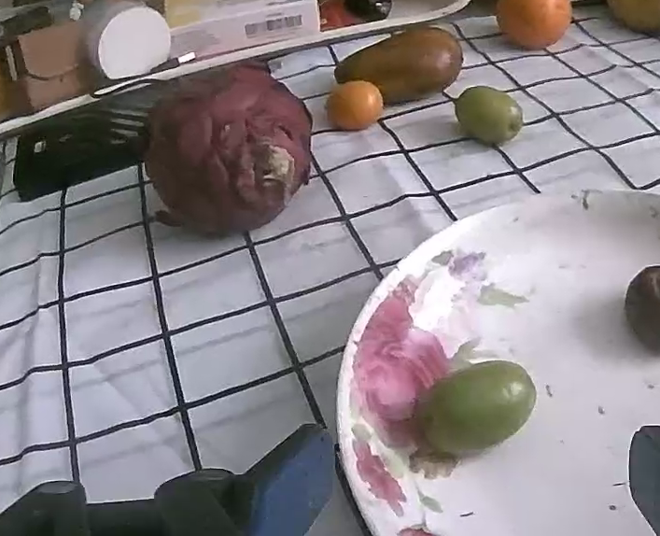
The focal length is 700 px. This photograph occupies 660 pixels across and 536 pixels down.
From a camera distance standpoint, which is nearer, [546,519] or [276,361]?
[546,519]

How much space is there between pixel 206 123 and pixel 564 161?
184 millimetres

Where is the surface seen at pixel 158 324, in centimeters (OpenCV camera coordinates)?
(-7.4, 2.3, 29.0)

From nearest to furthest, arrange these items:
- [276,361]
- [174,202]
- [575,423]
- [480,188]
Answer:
[575,423] → [276,361] → [174,202] → [480,188]

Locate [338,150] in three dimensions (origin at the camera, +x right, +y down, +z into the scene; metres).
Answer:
(0.004, -0.063, 0.373)

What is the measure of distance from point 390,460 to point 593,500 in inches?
2.57

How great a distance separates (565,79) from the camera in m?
0.41

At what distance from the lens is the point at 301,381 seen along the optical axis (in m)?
0.26

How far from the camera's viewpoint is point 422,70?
0.39 metres

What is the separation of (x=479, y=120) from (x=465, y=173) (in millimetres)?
32

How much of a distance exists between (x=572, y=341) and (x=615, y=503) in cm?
7.0

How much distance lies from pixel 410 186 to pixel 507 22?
0.18 metres

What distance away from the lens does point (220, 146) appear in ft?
0.94

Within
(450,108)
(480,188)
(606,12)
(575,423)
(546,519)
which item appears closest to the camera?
(546,519)

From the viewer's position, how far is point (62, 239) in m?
0.34

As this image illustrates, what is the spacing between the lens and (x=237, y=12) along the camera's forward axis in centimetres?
46.1

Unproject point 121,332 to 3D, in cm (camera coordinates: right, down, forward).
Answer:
(-9.1, 2.7, 29.0)

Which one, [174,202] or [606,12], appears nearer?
[174,202]

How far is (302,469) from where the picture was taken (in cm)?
12.2

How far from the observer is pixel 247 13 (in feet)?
1.51

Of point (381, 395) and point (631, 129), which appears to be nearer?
point (381, 395)

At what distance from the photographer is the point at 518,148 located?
0.36m
